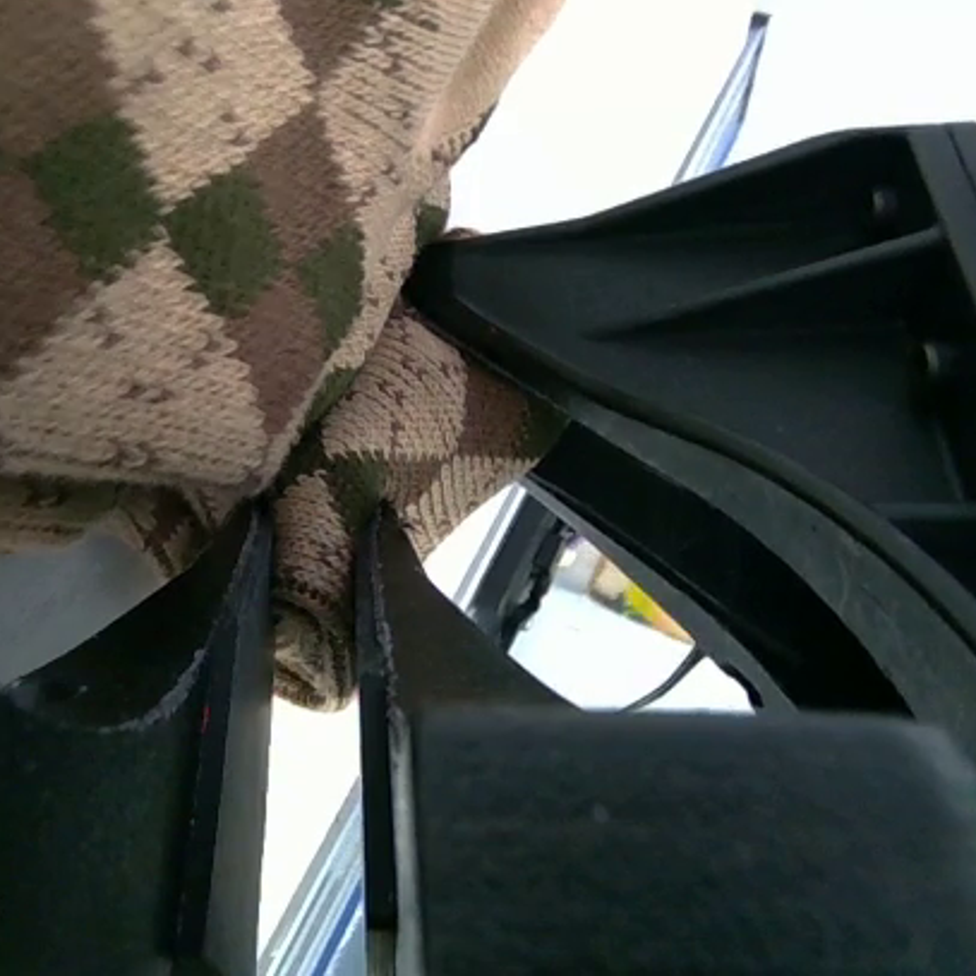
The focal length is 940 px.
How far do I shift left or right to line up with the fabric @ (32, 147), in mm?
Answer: My estimate is 19 millimeters left.
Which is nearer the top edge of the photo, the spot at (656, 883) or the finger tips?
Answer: The finger tips are nearer the top of the photo than the spot at (656, 883).
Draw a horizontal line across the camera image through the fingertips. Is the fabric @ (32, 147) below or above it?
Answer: In the camera image, the fabric @ (32, 147) is above the fingertips.
